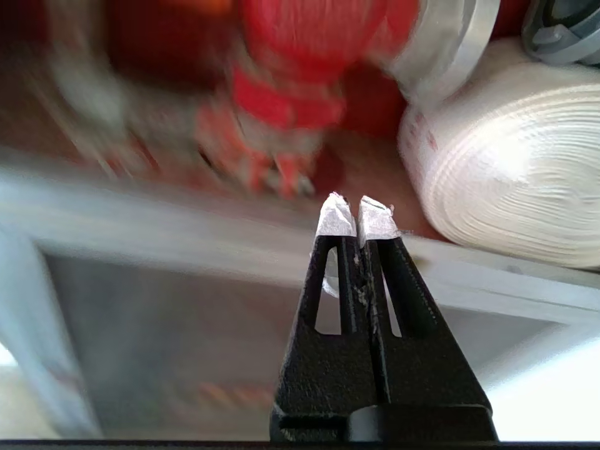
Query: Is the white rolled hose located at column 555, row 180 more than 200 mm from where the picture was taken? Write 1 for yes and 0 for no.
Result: 1
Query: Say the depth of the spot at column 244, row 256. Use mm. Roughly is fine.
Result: Close to 348 mm.
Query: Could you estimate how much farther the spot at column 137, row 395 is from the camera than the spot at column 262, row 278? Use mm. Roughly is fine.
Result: The gap is 273 mm.
